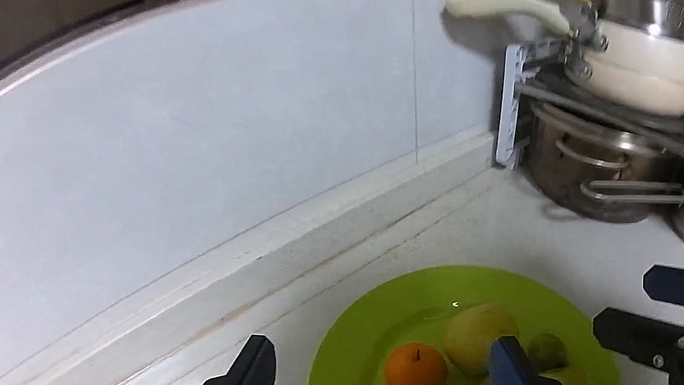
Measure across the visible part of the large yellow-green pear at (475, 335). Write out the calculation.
Real size ≈ 4.9 cm
Endpoints: (453, 362), (501, 305)
Apparent size = √((501 − 453)² + (362 − 305)²) = 75 px
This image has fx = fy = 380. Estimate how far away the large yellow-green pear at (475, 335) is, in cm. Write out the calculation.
Distance from the camera = focal length × real size ÷ apparent size = 380 × 4.9 ÷ 75 = 24.8 cm
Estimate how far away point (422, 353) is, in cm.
23.3
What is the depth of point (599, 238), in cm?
36.8
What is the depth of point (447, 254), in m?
0.36
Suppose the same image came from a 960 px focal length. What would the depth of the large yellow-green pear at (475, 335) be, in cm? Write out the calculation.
Distance from the camera = focal length × real size ÷ apparent size = 960 × 4.9 ÷ 75 = 62.7 cm
